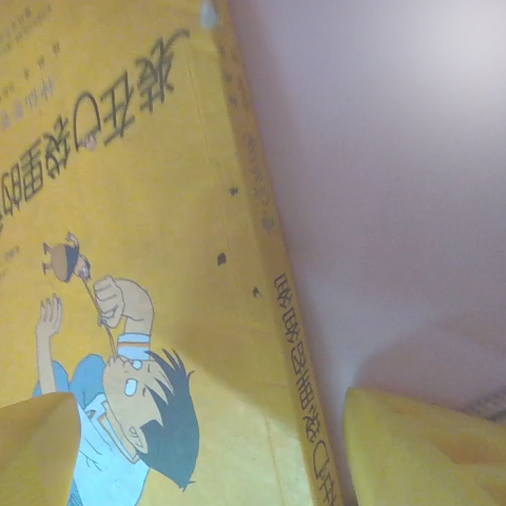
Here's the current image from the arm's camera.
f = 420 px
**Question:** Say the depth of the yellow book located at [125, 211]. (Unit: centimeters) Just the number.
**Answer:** 11.0

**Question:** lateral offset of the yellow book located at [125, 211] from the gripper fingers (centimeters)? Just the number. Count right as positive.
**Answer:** -2.2

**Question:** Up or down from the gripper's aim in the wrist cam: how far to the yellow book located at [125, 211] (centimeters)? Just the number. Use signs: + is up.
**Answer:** +3.4

